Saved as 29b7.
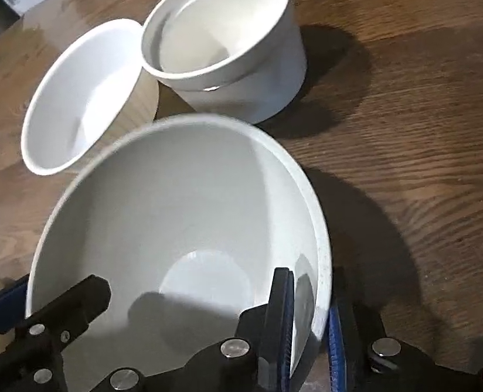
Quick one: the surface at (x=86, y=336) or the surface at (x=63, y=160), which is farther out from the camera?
The surface at (x=63, y=160).
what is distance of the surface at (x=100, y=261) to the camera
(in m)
Roughly 0.173 metres.
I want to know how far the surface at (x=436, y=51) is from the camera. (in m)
Roughly 0.171 metres.
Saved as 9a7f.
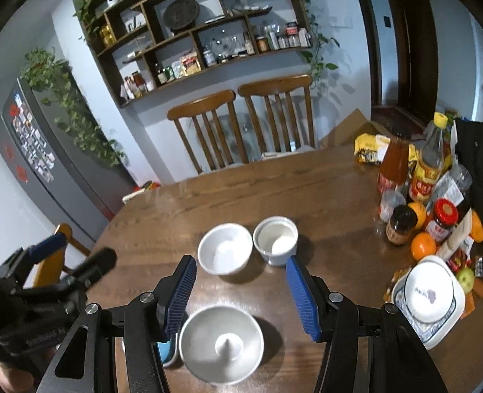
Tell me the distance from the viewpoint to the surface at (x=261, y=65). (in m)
Roughly 1.058 metres.
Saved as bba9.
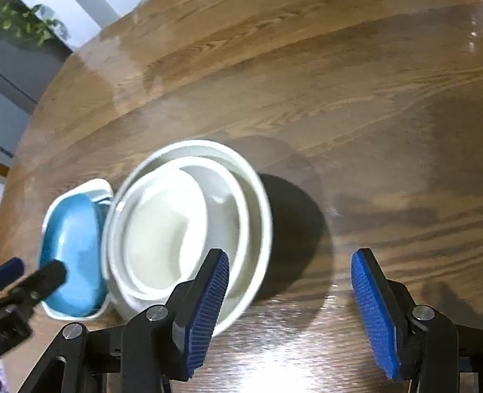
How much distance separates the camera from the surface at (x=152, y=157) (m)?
Roughly 0.225 metres.
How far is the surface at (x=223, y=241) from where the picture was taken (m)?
Roughly 0.178 metres.
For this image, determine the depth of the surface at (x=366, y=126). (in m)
Roughly 0.220 metres.
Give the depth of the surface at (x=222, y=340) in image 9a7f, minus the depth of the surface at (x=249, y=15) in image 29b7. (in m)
0.104 metres.
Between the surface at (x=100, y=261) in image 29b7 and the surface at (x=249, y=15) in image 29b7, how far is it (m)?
Roughly 0.153 metres.
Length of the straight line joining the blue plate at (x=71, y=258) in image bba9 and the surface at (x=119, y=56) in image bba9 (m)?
Roughly 0.341 metres.
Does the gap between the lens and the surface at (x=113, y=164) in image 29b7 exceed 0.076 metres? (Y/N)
Y.
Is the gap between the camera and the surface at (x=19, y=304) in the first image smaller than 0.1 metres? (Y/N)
N.
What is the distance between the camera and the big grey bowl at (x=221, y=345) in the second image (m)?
Roughly 0.282 metres.
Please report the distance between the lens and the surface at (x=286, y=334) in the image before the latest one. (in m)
Roughly 0.271 metres.
